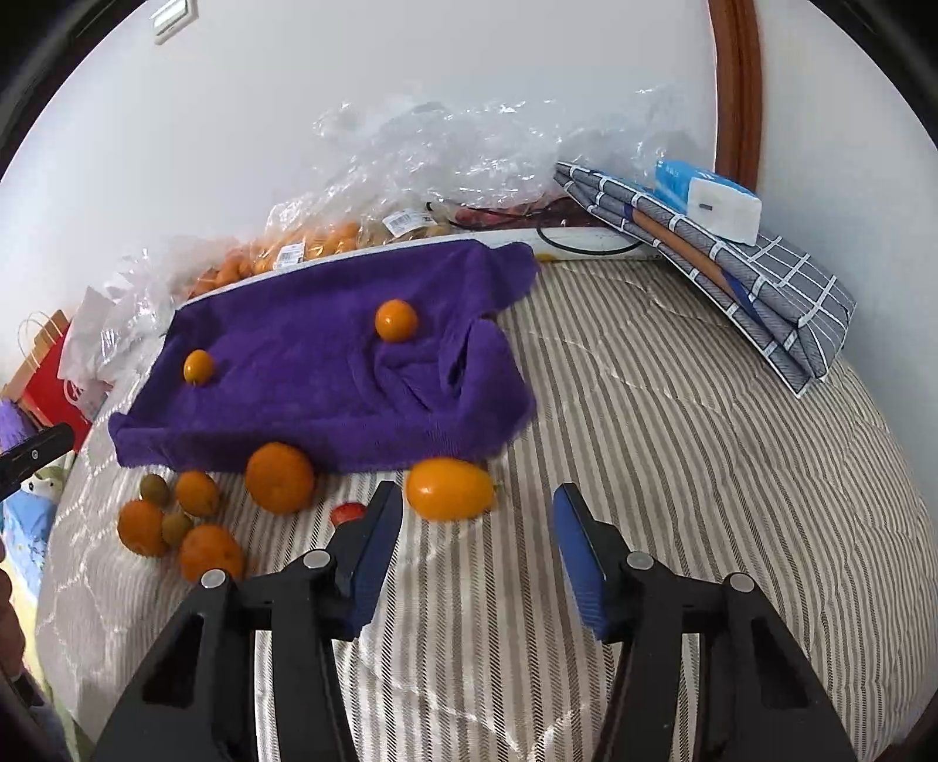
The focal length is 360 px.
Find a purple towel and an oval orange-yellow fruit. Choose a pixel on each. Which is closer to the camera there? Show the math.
Purple towel: pixel (304, 368), depth ≈ 26.2 cm
Oval orange-yellow fruit: pixel (444, 487), depth ≈ 16.2 cm
Compare the depths: 16.2 < 26.2
Closer to the camera: oval orange-yellow fruit
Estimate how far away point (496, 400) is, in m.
0.192
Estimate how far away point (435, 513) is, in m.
0.164
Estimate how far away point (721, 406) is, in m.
0.197
